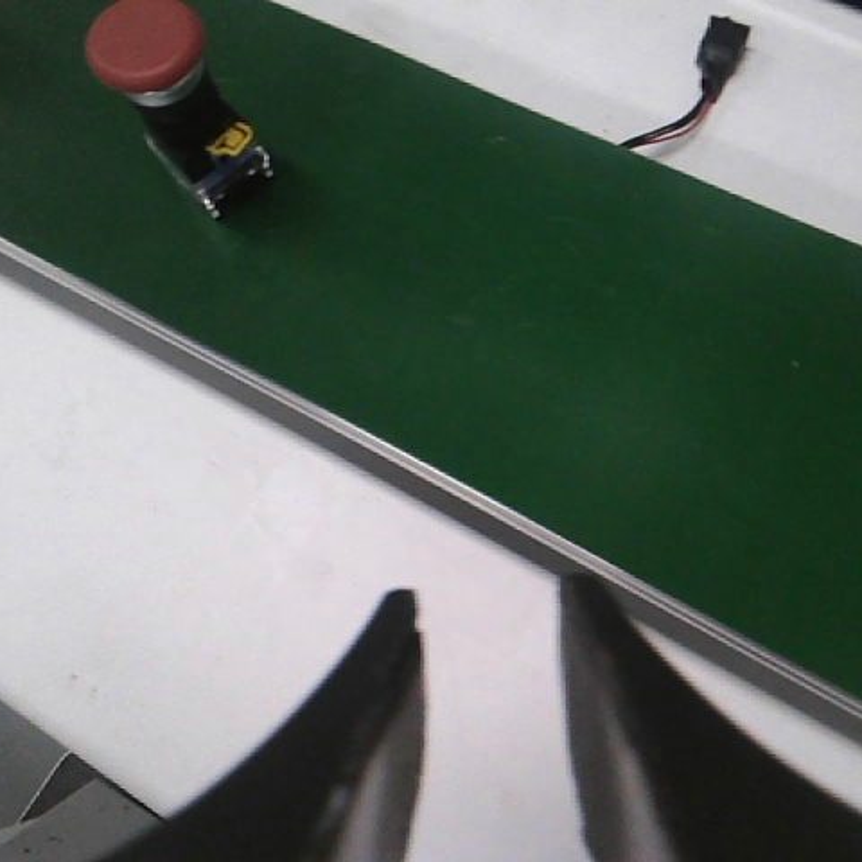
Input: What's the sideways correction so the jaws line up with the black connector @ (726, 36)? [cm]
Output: 11.0 centimeters right.
